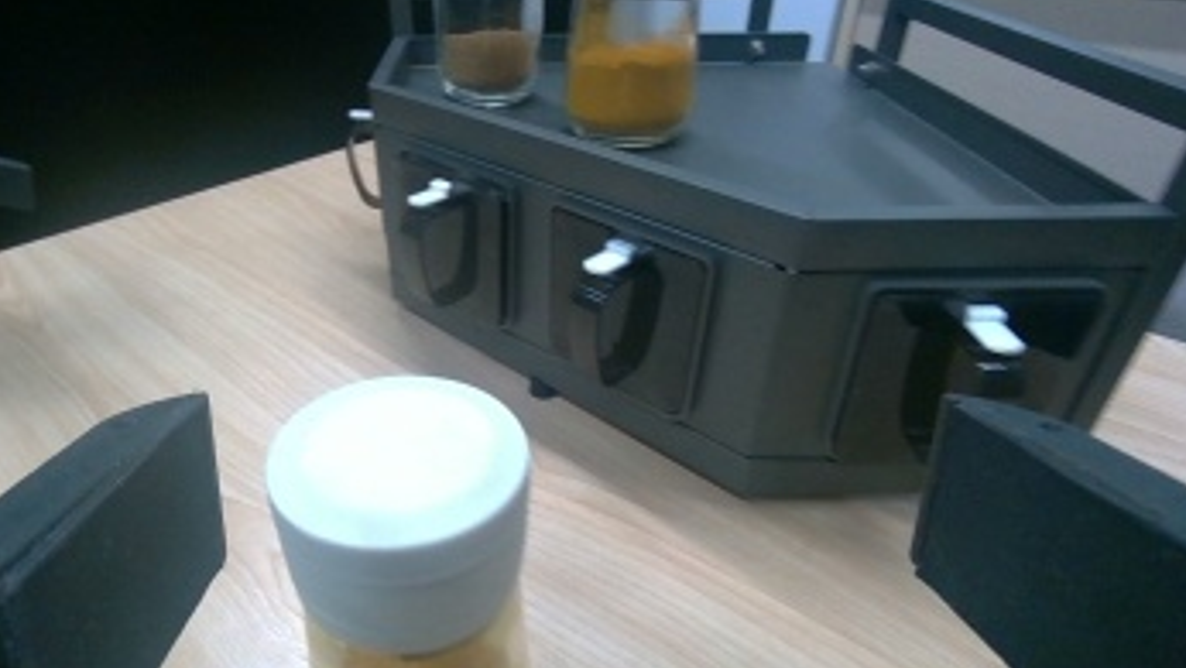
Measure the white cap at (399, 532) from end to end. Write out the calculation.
Real span ≈ 6.4 cm
Edges: (399, 378), (399, 652)
Span in the image = 652 - 378 = 274 px
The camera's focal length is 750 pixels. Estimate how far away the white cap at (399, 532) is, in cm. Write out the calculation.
Distance from the camera = focal length * real span / span in the image = 750 * 6.4 / 274 = 17.5 cm
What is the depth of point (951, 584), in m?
0.089
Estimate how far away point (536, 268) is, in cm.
36.8
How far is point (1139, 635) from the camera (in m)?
0.066
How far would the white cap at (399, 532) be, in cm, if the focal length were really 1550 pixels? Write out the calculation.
Distance from the camera = focal length * real span / span in the image = 1550 * 6.4 / 274 = 36.2 cm
